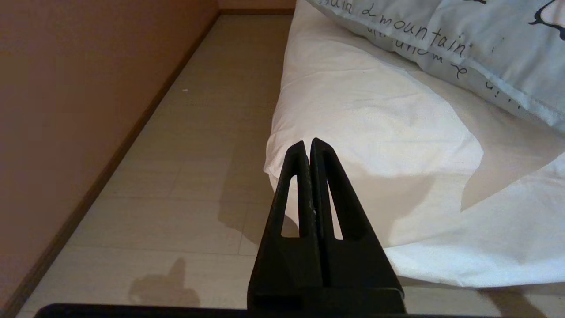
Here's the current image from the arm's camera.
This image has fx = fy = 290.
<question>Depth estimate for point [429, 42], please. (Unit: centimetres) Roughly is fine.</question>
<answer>43 centimetres</answer>
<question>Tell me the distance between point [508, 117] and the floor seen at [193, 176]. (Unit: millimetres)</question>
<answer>969 millimetres</answer>
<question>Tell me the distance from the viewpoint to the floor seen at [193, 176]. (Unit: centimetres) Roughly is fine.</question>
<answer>110 centimetres</answer>
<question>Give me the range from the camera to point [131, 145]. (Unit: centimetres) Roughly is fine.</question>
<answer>123 centimetres</answer>
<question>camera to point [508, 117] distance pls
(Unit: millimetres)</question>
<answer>405 millimetres</answer>
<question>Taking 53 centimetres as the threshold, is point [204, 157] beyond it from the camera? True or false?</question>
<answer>true</answer>
